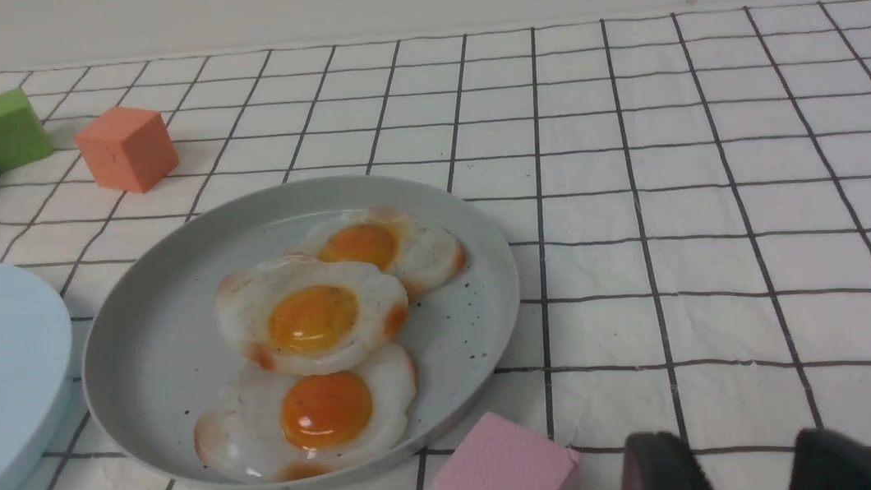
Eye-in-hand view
Of right or left, which half of the picture contains the part of the grey plate at (x=158, y=351)?
left
If the photo were rotated a quarter turn clockwise, would the grey plate at (x=158, y=351) end up nearer the top or bottom?
top
